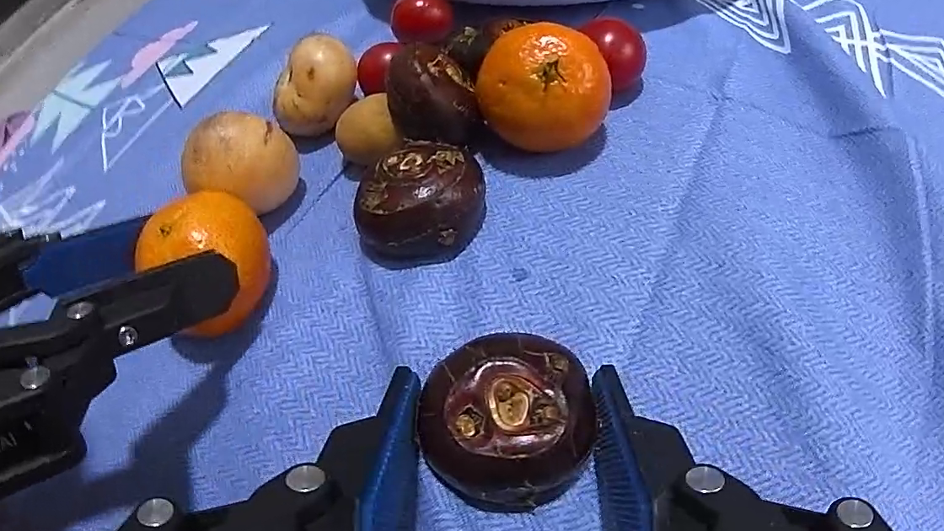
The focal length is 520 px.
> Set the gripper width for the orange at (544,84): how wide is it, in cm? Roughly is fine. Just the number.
4
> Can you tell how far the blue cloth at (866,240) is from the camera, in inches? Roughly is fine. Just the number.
5
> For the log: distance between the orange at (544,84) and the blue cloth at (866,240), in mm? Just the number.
117
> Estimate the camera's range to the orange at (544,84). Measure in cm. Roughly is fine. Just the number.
16
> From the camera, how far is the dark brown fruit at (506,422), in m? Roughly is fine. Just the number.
0.11
